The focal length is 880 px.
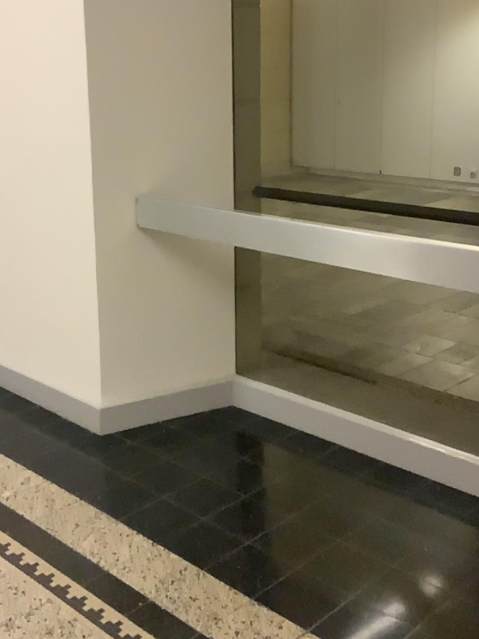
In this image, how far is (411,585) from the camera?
261 centimetres

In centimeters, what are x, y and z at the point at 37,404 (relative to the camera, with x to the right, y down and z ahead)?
(-88, 37, 384)

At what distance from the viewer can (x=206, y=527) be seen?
2894mm

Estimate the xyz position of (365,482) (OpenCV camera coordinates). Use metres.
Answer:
(0.44, 0.57, 3.18)

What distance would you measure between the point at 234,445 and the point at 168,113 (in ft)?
4.38

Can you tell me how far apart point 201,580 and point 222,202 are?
1569 mm

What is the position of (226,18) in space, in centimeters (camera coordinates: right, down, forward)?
(-5, -120, 342)

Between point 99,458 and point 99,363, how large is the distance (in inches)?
15.4

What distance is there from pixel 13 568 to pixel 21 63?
200 centimetres

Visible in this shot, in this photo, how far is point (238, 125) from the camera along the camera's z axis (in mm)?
3542

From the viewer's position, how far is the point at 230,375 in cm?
391

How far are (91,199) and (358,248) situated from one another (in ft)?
3.81

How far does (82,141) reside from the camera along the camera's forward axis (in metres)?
3.29

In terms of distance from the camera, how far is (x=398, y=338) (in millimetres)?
4681

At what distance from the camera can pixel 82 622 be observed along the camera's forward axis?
2.45m

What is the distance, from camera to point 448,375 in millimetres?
4181

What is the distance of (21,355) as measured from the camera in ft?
13.0
